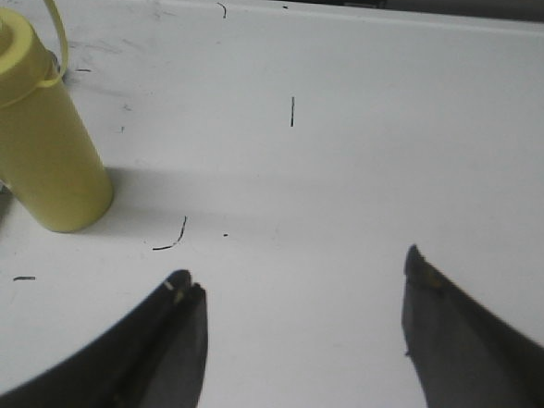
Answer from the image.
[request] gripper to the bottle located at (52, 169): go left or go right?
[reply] Left.
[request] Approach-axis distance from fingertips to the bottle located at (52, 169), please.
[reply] 7.1 inches.
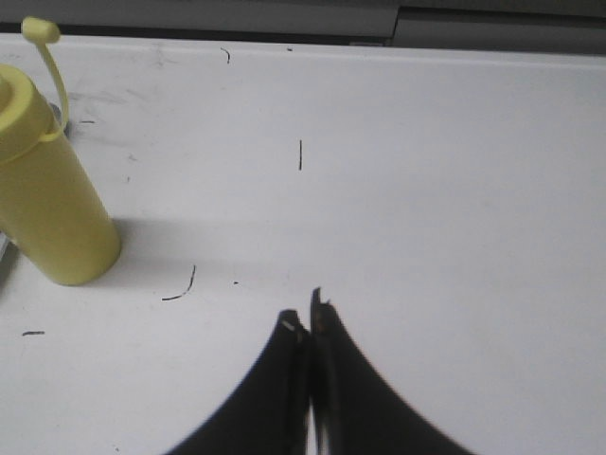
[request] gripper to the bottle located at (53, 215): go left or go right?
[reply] Left.
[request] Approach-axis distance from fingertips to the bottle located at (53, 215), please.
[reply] 6.9 inches.
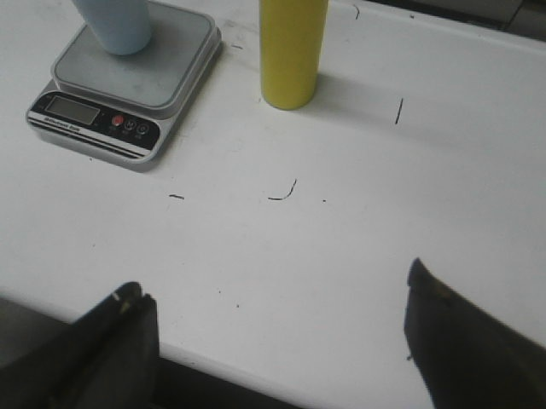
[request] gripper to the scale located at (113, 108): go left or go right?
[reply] Left.
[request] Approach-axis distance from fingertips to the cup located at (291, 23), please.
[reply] 11.7 inches.
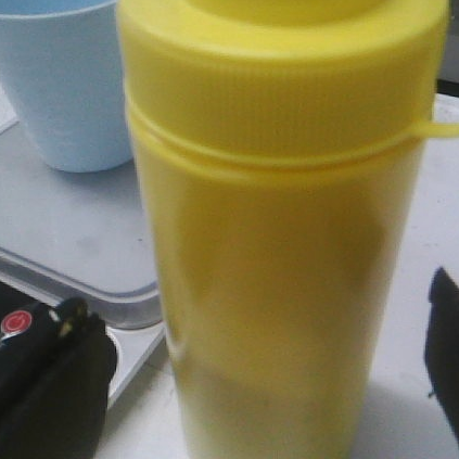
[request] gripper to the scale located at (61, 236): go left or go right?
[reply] Left.
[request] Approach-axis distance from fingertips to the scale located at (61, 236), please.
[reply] 4.3 inches.
